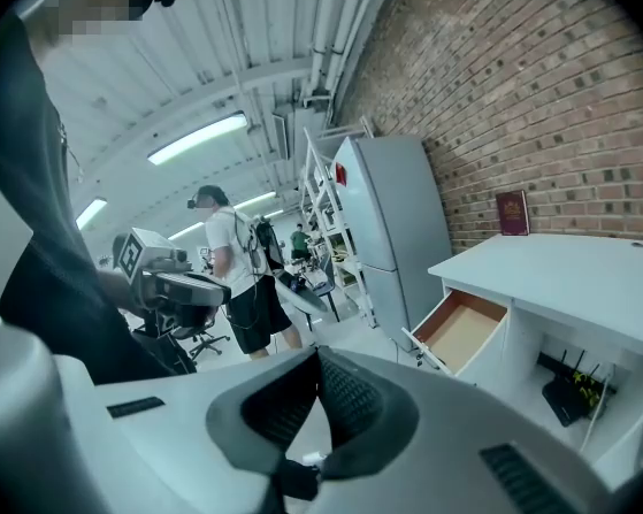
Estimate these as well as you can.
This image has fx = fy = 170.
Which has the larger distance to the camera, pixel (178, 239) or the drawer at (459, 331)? pixel (178, 239)
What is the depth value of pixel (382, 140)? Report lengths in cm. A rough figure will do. ~95 cm
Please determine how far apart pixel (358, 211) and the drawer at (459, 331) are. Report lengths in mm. ~917 mm
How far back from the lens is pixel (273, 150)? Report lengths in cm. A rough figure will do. ~294 cm
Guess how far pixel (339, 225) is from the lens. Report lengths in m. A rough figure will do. ~1.50 m
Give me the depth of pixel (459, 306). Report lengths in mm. ~677 mm
